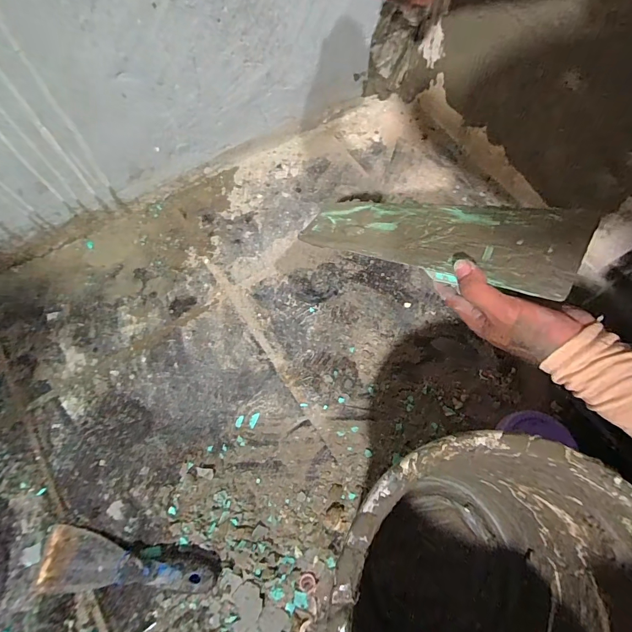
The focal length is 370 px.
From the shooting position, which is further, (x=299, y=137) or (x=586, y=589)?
(x=299, y=137)

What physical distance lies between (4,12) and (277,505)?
22.07 inches

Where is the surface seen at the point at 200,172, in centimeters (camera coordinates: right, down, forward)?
(-18.9, -23.4, 60.5)

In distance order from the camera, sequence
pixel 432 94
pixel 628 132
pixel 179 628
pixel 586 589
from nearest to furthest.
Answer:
pixel 586 589, pixel 179 628, pixel 628 132, pixel 432 94

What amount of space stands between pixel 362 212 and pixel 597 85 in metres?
0.316

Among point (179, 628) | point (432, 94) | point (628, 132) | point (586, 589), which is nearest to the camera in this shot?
point (586, 589)

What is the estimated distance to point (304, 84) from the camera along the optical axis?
581mm

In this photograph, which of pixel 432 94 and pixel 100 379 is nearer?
pixel 100 379

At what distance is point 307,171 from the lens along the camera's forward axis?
637 mm

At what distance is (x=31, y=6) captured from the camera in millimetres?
341

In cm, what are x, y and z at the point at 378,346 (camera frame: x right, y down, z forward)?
(8.7, 4.2, 51.8)

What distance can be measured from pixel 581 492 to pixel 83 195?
0.659 metres

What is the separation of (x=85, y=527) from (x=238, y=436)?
0.638 ft

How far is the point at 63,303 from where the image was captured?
0.535 m

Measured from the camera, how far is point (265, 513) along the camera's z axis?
43.3cm

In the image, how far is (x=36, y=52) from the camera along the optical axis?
37.1 centimetres

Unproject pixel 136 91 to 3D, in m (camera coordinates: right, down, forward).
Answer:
(-0.217, -0.272, 0.449)

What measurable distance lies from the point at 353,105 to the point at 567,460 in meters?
0.650

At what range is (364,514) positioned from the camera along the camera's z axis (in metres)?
0.253

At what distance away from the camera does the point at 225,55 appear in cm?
47.5

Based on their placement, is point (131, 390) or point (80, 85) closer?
point (80, 85)

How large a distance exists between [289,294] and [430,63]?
46.6 cm

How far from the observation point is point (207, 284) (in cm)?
55.1
